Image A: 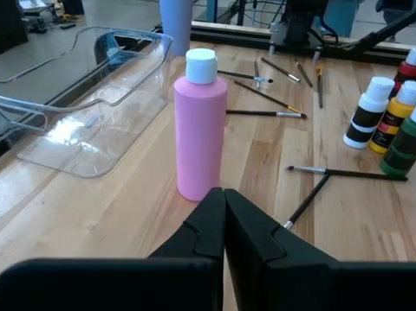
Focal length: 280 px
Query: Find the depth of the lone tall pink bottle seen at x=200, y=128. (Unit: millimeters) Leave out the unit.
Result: 261
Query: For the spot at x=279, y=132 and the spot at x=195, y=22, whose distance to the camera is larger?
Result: spot at x=195, y=22
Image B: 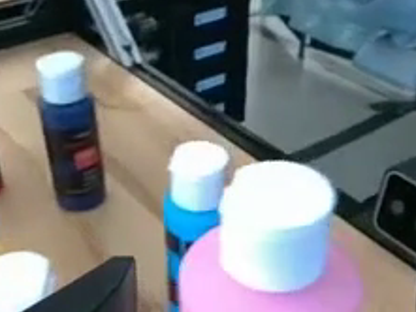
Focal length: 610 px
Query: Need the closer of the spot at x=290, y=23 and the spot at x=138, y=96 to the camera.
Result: spot at x=138, y=96
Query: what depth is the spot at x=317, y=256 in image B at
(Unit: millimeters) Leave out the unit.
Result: 148
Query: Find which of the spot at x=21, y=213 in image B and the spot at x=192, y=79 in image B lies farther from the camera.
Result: spot at x=192, y=79 in image B
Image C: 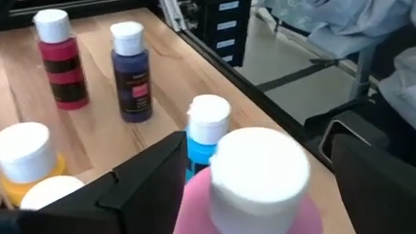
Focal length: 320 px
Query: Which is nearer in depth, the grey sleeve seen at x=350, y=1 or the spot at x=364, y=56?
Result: grey sleeve seen at x=350, y=1
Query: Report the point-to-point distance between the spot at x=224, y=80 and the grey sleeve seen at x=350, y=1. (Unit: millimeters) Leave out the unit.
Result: 337
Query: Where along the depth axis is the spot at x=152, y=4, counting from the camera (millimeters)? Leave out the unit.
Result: 549
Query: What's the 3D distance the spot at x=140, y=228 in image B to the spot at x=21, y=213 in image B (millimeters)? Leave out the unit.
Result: 80
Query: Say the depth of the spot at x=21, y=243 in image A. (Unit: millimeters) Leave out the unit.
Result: 270
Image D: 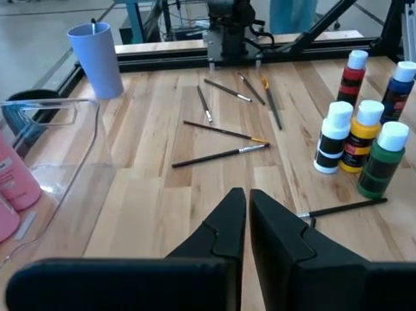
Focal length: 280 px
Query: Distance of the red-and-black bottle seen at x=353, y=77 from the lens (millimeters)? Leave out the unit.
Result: 448
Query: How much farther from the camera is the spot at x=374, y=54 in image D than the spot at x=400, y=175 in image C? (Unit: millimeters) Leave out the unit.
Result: 577
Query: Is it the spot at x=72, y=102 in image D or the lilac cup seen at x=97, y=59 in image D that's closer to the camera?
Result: spot at x=72, y=102 in image D
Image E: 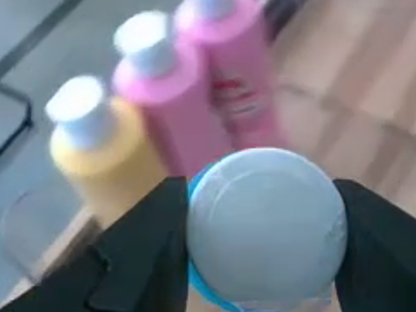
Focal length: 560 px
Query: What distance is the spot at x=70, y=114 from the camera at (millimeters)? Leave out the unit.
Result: 255
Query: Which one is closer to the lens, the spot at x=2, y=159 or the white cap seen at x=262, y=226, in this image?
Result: white cap seen at x=262, y=226
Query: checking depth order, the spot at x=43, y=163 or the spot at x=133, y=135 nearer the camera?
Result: spot at x=133, y=135
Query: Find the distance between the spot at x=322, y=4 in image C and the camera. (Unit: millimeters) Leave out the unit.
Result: 565
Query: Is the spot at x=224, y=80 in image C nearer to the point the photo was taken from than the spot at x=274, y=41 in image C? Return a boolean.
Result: true
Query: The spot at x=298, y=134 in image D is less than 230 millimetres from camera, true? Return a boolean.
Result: false
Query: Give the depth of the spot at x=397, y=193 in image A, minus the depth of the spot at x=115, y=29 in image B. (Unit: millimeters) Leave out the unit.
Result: -235
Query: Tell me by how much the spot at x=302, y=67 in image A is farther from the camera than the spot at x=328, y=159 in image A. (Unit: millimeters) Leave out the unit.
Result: 253
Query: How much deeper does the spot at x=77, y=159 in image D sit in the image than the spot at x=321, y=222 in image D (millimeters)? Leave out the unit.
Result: 126
